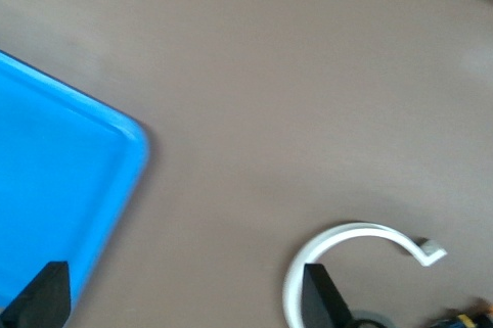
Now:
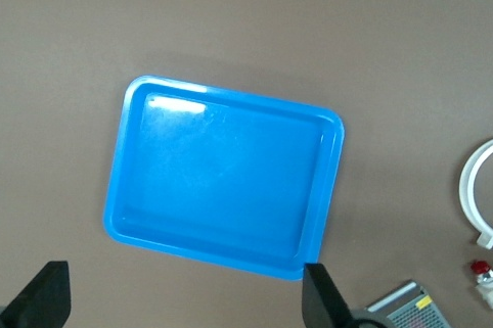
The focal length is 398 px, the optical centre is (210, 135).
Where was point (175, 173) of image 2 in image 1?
out of view
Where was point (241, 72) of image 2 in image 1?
[37, 35]
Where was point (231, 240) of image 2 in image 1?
out of view
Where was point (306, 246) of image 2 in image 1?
hidden
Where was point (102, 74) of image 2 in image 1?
out of view
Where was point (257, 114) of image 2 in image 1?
[42, 101]
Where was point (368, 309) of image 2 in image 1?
out of view
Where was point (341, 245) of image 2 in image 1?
[112, 312]
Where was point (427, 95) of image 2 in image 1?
[280, 140]
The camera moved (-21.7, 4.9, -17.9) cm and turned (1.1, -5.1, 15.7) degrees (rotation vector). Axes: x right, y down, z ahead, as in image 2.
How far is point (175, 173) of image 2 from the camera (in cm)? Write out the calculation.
Same point in image 1: out of view, so can't triangulate
Estimated depth ≈ 63.4 cm
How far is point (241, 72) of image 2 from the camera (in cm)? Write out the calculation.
Same point in image 1: (37, 35)
Lens distortion: small
With the camera's turn undone = (37, 35) rotated by (-1.1, 5.1, -15.7) degrees = (59, 90)
Shift in x = 59 - 241 = -182 px
Pixels from centre = 59 - 210 = -151 px
Depth = (focal length · move right - pixels from centre · move ahead) / shift = (398 · (-21.7) - (-151) · (-17.9)) / (-182) = (-8636.6 - 2702.9) / (-182) = -11339.5 / (-182) = 62.3 cm
